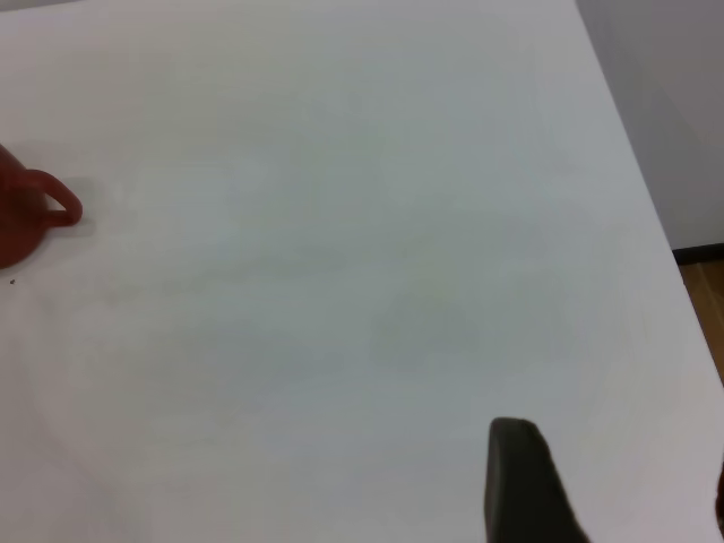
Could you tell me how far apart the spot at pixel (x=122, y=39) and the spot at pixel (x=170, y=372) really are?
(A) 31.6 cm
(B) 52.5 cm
(A)
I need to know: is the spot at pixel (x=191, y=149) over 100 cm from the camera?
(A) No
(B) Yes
(A)
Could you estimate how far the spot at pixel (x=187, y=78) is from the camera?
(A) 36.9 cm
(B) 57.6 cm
(B)
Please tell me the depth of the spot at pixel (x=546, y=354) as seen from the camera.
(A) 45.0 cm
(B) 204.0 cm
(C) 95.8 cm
(A)
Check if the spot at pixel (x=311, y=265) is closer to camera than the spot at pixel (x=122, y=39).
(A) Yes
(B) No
(A)
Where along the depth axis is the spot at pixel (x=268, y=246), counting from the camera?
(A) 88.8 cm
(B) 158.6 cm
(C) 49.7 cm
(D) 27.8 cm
(C)
